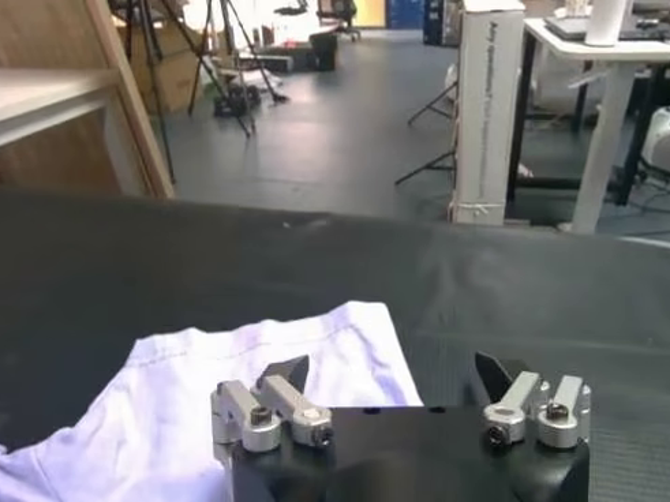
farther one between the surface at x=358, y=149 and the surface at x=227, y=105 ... the surface at x=227, y=105
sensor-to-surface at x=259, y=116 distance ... 3.529 m
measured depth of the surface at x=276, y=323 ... 0.272 m
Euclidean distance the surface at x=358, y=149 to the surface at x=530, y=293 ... 2.598 m
